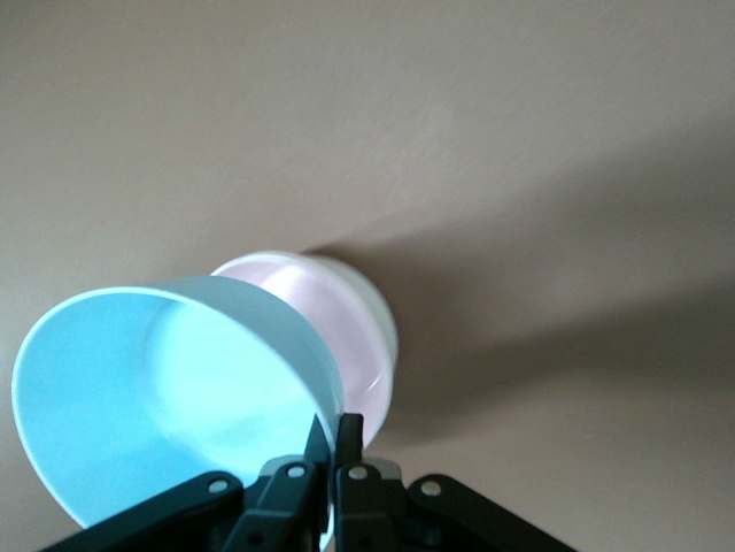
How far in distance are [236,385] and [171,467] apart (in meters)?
0.044

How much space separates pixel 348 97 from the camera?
0.236m

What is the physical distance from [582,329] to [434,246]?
85 millimetres

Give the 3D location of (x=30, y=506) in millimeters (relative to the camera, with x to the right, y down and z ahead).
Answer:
(-344, 231, 447)

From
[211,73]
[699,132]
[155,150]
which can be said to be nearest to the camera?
[699,132]

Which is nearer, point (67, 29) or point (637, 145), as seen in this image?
point (637, 145)

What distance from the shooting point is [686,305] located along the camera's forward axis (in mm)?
201

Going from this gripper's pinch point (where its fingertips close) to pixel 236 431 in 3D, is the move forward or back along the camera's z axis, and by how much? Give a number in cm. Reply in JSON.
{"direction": "forward", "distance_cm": 3.2}

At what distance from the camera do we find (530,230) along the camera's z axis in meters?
0.218

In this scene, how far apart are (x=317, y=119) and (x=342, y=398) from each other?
0.156 meters

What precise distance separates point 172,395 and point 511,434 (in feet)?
0.582

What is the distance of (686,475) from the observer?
0.715 ft

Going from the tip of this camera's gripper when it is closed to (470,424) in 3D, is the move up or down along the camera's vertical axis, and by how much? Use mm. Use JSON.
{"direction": "down", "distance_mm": 25}

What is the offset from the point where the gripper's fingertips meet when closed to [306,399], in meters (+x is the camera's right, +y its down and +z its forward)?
(-0.016, -0.008, 0.024)

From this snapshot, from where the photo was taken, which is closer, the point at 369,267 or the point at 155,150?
the point at 369,267

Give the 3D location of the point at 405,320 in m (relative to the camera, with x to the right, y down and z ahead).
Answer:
(0.020, 0.024, 0.254)

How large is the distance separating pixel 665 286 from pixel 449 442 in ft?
0.465

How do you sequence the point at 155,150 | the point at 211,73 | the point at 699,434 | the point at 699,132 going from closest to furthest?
the point at 699,132 < the point at 699,434 < the point at 211,73 < the point at 155,150

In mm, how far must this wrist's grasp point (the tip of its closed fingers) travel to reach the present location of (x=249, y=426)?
53

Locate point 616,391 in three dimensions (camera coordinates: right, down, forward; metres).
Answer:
(0.123, 0.057, 0.221)

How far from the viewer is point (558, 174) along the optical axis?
0.681ft

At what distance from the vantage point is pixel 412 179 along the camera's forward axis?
0.767 feet

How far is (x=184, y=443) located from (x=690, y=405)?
0.775 feet

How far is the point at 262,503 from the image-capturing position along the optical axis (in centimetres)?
10.5

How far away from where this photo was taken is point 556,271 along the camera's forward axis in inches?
8.59

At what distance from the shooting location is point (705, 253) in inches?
7.61

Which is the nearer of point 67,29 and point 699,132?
point 699,132
